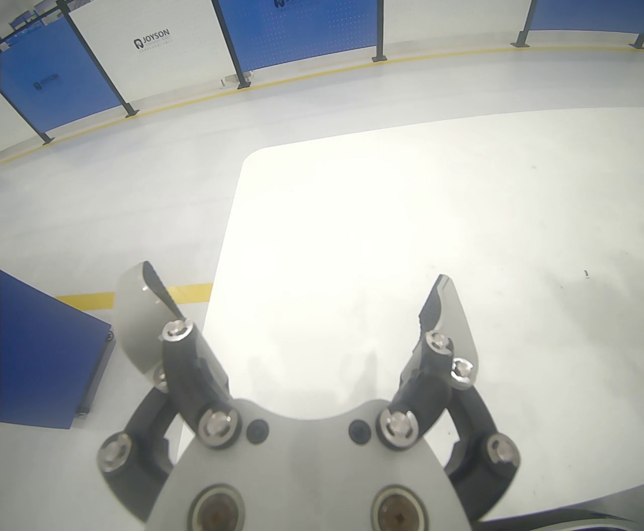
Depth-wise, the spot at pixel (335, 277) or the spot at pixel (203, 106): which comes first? The spot at pixel (335, 277)
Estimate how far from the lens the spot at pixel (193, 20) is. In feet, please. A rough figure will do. 7 ft
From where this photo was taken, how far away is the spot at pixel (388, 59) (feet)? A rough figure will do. 8 ft
